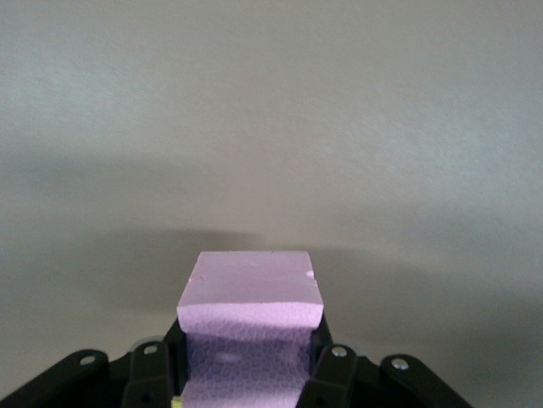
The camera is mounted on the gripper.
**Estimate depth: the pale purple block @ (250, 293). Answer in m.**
0.136m

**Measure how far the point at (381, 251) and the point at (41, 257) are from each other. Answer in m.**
0.275m

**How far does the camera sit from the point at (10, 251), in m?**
0.262m

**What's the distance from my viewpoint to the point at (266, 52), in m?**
0.242m

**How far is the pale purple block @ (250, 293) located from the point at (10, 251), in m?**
0.238m

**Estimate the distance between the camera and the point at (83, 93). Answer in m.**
0.245m

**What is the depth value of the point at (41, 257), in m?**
0.263m

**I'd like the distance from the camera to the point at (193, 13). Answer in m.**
0.238m

